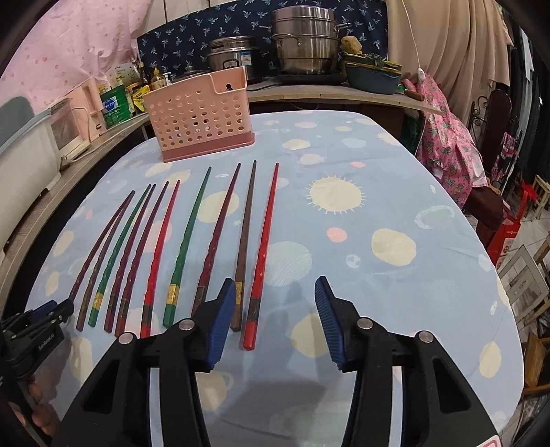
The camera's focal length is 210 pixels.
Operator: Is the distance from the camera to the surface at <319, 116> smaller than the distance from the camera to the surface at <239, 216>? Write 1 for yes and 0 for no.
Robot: 0
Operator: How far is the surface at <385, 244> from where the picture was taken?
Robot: ~180 mm.
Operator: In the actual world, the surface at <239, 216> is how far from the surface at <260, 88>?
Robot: ~663 mm.
